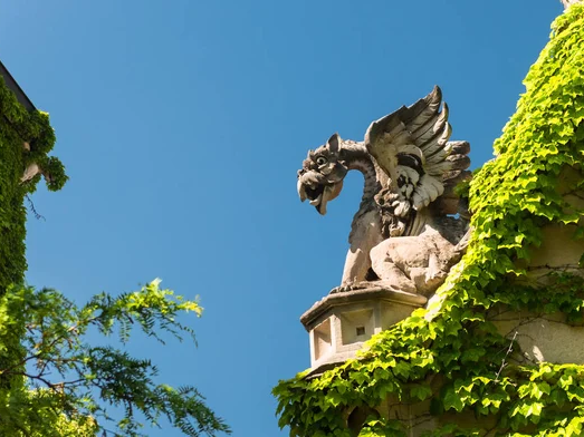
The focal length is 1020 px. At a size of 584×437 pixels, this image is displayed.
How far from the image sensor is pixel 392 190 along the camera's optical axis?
11589mm

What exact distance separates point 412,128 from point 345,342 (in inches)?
112

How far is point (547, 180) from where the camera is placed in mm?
10392

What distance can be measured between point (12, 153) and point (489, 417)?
13159mm

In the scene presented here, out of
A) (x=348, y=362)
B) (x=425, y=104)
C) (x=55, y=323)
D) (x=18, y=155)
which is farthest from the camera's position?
(x=18, y=155)

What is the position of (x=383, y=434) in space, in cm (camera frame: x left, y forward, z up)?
(-87, 963, -204)

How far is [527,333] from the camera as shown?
10.1 m

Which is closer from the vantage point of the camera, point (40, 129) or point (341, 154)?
point (341, 154)

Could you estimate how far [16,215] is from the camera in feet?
64.6

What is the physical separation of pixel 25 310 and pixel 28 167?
13096mm

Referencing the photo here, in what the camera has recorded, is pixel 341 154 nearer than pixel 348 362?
No

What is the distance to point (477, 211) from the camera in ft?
34.4

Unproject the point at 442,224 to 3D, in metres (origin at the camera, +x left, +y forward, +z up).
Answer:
(-1.68, 11.38, -0.07)

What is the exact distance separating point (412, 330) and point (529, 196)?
1840 millimetres

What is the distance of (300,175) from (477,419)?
3842 millimetres

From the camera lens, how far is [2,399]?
7995 millimetres

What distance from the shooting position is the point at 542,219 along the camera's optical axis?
10399 mm

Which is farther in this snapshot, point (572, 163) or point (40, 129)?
point (40, 129)

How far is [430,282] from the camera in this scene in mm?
10678

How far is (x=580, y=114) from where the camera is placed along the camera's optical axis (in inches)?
419

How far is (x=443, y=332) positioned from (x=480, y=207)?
1422 millimetres

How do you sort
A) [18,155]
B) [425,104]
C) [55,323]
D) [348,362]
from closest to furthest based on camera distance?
[55,323] → [348,362] → [425,104] → [18,155]

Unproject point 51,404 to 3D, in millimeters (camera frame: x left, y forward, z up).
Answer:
(1963, 8310, -1520)
